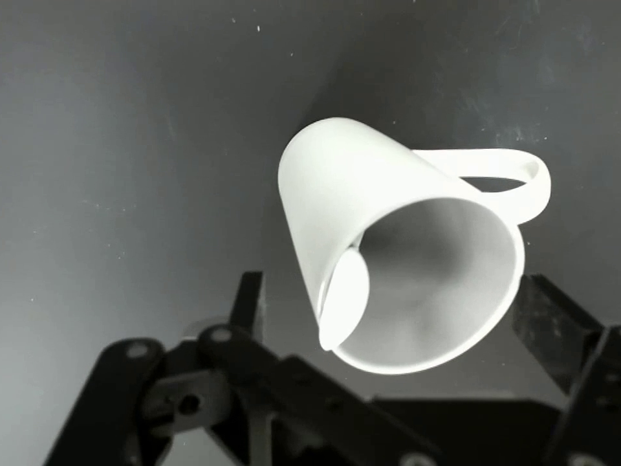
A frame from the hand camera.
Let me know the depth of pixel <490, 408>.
9.4 cm
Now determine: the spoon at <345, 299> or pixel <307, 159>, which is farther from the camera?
pixel <307, 159>
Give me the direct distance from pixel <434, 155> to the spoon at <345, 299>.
11.0 cm
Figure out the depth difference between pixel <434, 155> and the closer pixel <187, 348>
13.6 cm
